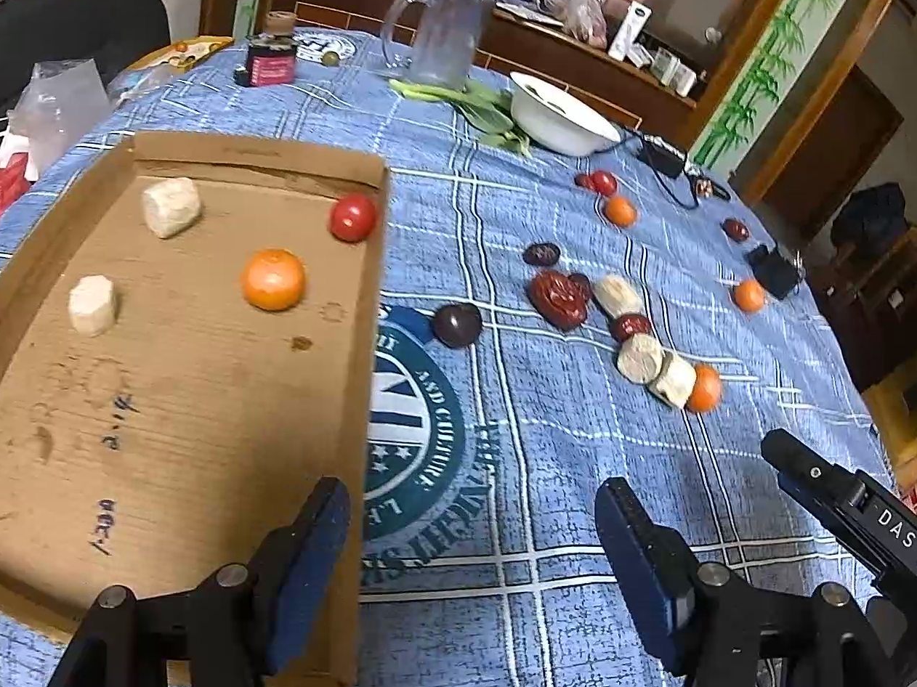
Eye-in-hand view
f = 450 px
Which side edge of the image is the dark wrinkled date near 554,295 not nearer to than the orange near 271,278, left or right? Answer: left
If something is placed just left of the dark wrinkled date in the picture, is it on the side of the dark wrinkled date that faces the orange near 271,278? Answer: yes
